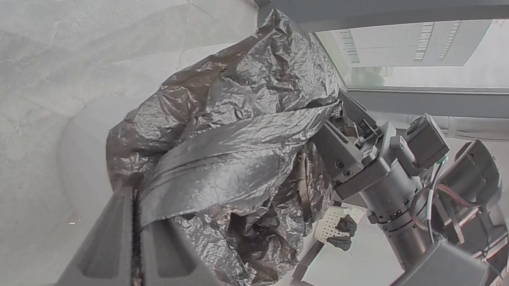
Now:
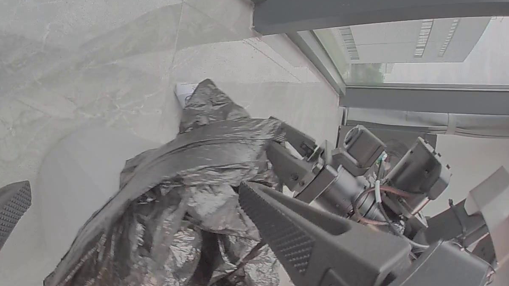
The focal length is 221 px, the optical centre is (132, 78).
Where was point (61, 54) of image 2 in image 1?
[69, 52]
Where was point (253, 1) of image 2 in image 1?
[257, 3]
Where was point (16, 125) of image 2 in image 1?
[23, 124]
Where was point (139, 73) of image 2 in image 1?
[146, 73]
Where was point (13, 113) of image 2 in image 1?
[20, 111]
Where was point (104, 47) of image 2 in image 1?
[111, 46]
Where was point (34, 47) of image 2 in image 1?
[42, 45]
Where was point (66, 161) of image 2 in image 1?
[73, 161]
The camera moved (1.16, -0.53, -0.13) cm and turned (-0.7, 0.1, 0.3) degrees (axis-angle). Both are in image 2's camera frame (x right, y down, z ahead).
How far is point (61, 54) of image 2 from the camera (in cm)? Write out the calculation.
Same point in image 1: (69, 52)
Lens distortion: small
Corrected for the turn = (69, 52) rotated by (0.7, -0.1, -0.3) degrees = (68, 50)
Parallax in x = 68 - 61 = 7 px, too small to triangulate
Estimated depth ≈ 30.9 cm
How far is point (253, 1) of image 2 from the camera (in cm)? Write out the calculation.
Same point in image 1: (257, 3)
Lens distortion: too large to triangulate
Estimated depth ≈ 55.1 cm
